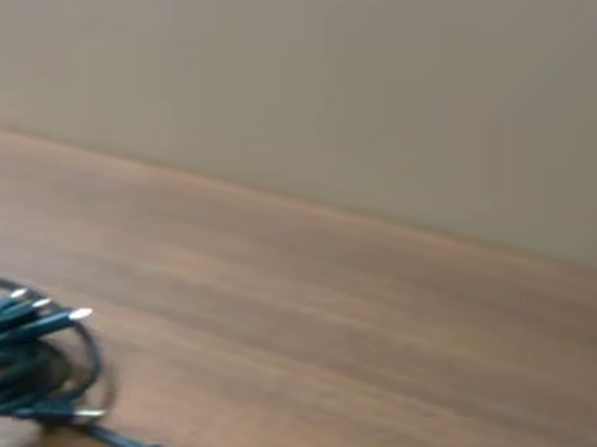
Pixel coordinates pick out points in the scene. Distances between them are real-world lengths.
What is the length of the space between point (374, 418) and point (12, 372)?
0.187m

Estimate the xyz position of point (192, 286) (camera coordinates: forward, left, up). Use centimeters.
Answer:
(50.9, 7.2, -4.3)

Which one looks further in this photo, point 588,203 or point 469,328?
point 588,203

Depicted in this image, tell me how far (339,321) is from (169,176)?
0.867 ft

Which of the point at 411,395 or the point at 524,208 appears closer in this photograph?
the point at 411,395

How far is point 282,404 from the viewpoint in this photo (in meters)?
0.405

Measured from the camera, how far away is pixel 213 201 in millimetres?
643

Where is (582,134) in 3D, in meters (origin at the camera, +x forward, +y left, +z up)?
(0.566, -0.215, 0.067)

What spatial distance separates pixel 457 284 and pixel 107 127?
1.204 ft

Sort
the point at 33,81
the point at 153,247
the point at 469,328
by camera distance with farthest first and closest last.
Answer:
the point at 33,81 > the point at 153,247 > the point at 469,328

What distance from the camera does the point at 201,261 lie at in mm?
545

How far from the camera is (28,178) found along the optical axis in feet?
2.130

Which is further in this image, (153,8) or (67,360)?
(153,8)

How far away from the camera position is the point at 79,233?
1.849ft

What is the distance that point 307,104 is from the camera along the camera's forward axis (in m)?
0.635

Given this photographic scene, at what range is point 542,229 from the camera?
23.72 inches

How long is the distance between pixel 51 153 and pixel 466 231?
389mm

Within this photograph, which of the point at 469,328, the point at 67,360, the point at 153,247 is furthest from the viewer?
the point at 153,247

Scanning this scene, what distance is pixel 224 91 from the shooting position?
0.658 m

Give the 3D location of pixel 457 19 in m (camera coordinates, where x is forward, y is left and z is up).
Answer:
(0.567, -0.120, 0.154)

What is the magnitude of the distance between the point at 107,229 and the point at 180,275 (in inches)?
3.62

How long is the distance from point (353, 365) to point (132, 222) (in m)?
0.234

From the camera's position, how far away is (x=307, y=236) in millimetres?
600
